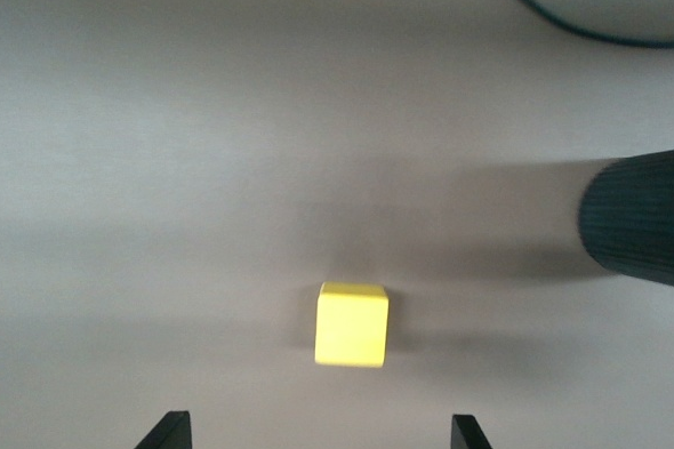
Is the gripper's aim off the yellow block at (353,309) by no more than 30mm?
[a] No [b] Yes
b
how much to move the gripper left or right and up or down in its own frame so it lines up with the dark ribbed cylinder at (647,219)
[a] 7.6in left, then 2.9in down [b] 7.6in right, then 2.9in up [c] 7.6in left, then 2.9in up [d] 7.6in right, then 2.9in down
b
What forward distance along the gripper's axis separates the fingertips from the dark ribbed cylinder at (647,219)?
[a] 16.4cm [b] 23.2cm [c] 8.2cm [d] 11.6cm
d
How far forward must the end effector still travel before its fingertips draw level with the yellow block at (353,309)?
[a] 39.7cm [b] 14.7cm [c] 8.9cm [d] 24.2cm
b
